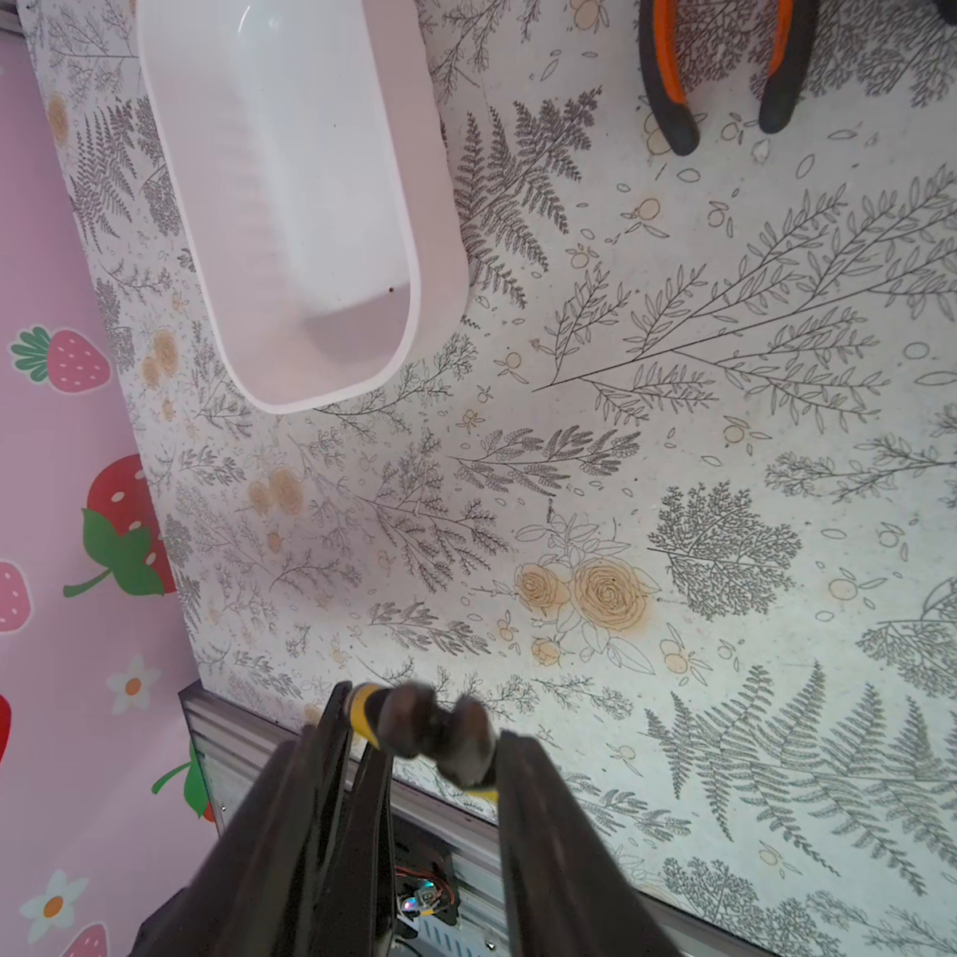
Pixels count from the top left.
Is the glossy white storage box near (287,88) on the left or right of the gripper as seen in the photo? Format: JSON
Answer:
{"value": "left"}
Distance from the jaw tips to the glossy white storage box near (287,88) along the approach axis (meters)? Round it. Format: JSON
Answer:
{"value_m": 0.34}
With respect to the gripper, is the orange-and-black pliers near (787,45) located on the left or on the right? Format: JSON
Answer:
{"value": "right"}
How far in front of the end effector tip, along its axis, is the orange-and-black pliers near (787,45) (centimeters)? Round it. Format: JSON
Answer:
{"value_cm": 16}
